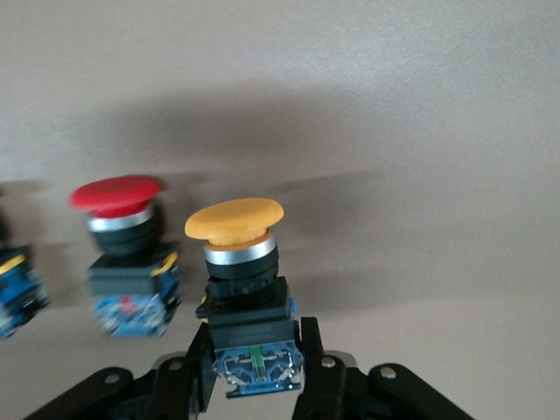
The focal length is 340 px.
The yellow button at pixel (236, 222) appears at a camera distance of thirteen centimetres.
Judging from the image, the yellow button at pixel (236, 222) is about four centimetres long.
